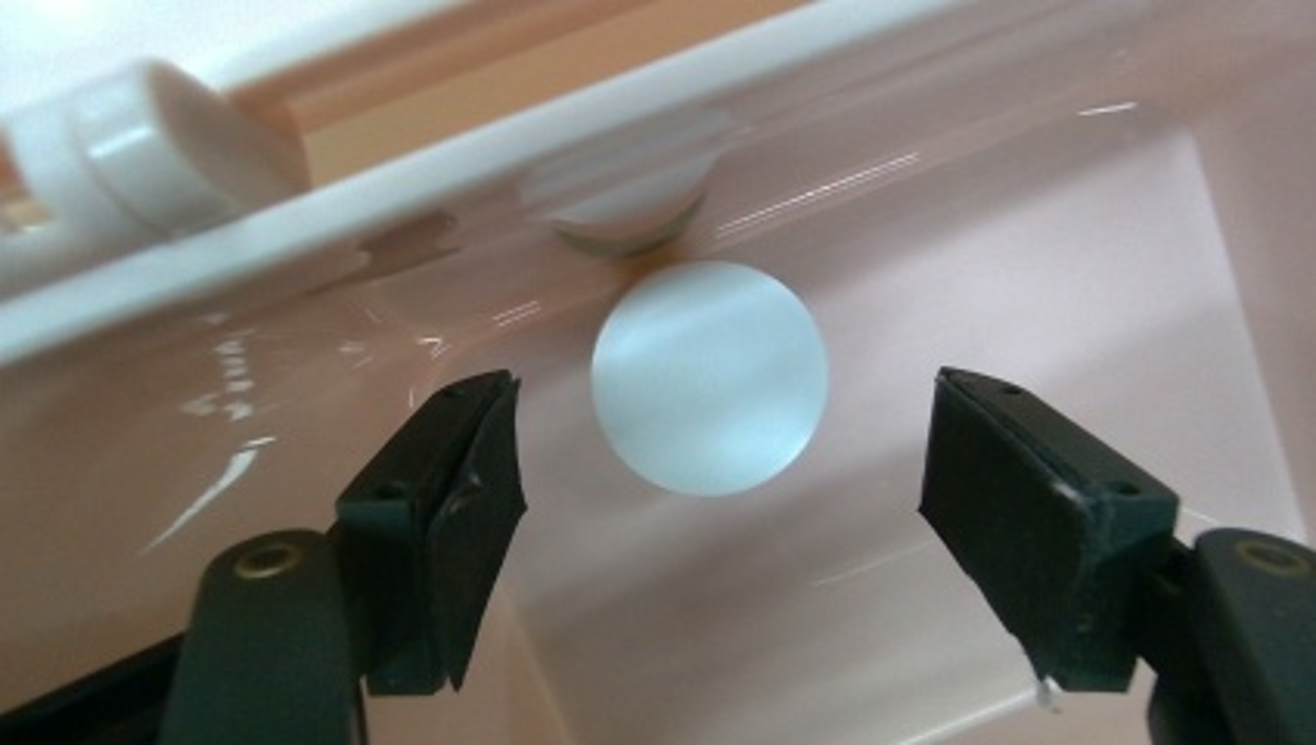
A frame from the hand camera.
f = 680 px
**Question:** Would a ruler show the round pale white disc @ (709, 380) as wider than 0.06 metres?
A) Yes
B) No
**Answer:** B)

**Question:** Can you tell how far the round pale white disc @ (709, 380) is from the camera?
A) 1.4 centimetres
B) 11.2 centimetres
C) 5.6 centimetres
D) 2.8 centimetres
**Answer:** B)

